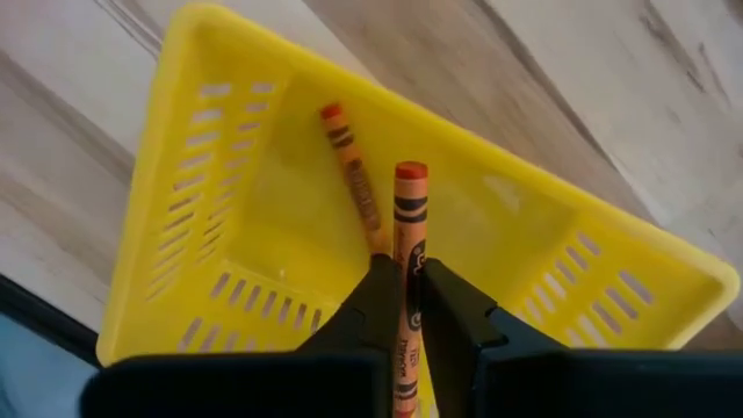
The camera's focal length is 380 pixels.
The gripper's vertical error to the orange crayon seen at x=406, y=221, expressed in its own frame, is 0.019 m up.
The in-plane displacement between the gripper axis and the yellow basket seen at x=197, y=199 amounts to 0.068 m left and 0.017 m up.
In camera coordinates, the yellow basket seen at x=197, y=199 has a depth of 0.119 m.
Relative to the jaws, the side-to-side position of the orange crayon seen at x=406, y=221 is 0.003 m left.
